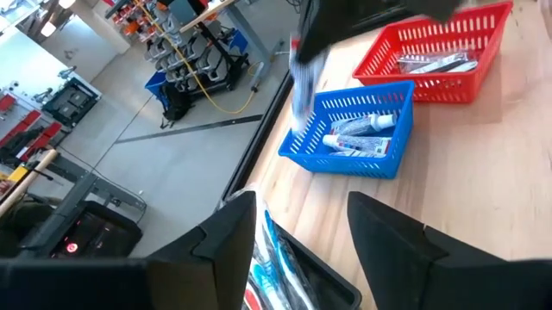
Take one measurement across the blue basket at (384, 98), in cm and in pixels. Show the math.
Real size ≈ 11.5 cm
Edge pixels: (342, 173), (350, 88)
Size in the image = √((350 - 342)² + (173 - 88)²) = 85 px
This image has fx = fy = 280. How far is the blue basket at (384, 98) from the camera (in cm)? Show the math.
Depth = focal length × real size / size in the image = 280 × 11.5 / 85 = 37.9 cm
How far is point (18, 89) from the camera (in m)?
4.586
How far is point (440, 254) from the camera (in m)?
0.059
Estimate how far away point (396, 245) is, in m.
0.070
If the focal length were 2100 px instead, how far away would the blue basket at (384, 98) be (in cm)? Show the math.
Depth = focal length × real size / size in the image = 2100 × 11.5 / 85 = 284.1 cm
